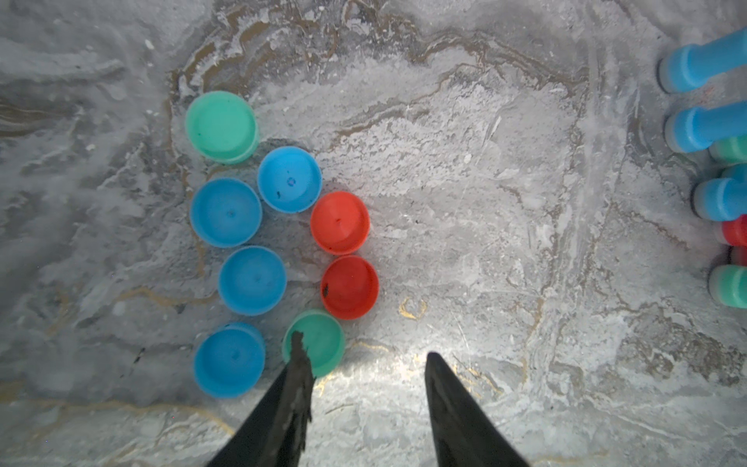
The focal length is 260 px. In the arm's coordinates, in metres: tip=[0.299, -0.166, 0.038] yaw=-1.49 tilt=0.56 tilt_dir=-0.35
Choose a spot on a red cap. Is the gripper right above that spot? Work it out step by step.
Red cap: at (348, 290)
Going straight down, the gripper lands at: (353, 336)
Offset right in the image ≈ -0.002 m
Offset up in the image ≈ 0.021 m
Image right, in the arm's axes = (cos(yaw), sin(yaw)) = (cos(-1.49), sin(-1.49)) = (0.081, -0.997)
Image up, in the arm's axes = (-sin(yaw), cos(yaw)) = (0.997, 0.081)
Move = offset right × image right + offset up × image up = -0.002 × (0.081, -0.997) + 0.021 × (0.997, 0.081) = (0.021, 0.004) m
Goal = tip + move = (0.299, -0.166) + (0.021, 0.004) = (0.320, -0.162) m
Distance to move = √(0.021² + 0.004²) = 0.021 m
Lined up (within 0.02 m)? 0.021 ≥ 0.02, so no
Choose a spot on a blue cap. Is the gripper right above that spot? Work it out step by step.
Blue cap: at (229, 359)
Going straight down, the gripper lands at: (353, 336)
Offset right in the image ≈ -0.051 m
Offset up in the image ≈ -0.002 m
Image right, in the arm's axes = (cos(yaw), sin(yaw)) = (cos(-1.49), sin(-1.49)) = (0.081, -0.997)
Image up, in the arm's axes = (-sin(yaw), cos(yaw)) = (0.997, 0.081)
Move = offset right × image right + offset up × image up = -0.051 × (0.081, -0.997) + (-0.002) × (0.997, 0.081) = (-0.006, 0.051) m
Goal = tip + move = (0.299, -0.166) + (-0.006, 0.051) = (0.293, -0.115) m
Distance to move = √((-0.006)² + 0.051²) = 0.051 m
Lined up (within 0.02 m)? 0.051 ≥ 0.02, so no
